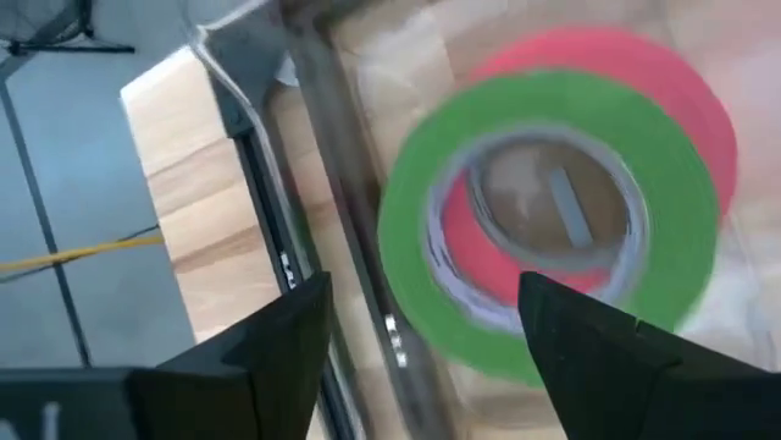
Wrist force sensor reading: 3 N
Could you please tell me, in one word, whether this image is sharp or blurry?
Blurry
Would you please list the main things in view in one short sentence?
I can see a green tape roll, a red-pink tape roll, black gripper fingers, a clear container, a wooden surface, a yellow cable and a grey floor.
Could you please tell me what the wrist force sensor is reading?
3 N
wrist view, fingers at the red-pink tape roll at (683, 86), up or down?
Up
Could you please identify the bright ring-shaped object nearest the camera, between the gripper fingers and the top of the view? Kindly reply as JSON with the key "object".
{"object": "roll of tape"}
